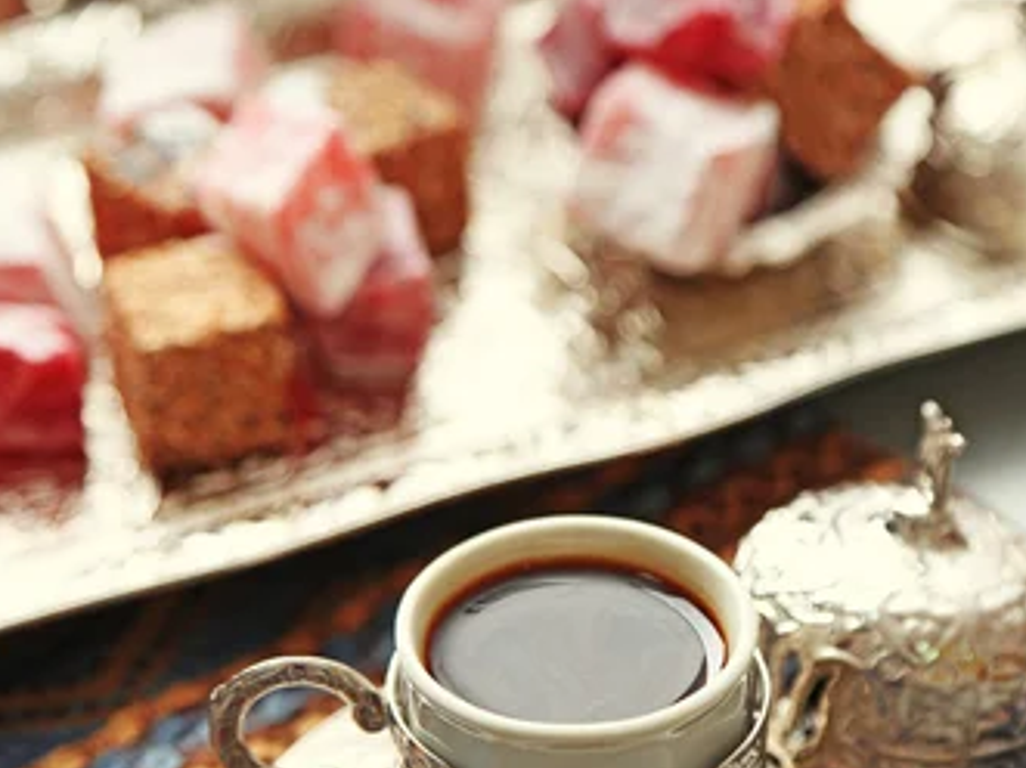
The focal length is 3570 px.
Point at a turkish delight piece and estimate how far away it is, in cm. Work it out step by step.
Location: (203, 354)
Endpoints: (159, 246), (240, 456)
Apparent span = √((240 − 159)² + (456 − 246)²) = 225 px
Real span ≈ 4.5 cm
Distance from the camera = focal length × real span / apparent span = 3570 × 4.5 / 225 = 71.4 cm
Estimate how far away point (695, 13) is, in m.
0.742
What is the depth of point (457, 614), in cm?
58.8
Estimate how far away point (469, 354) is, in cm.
75.9
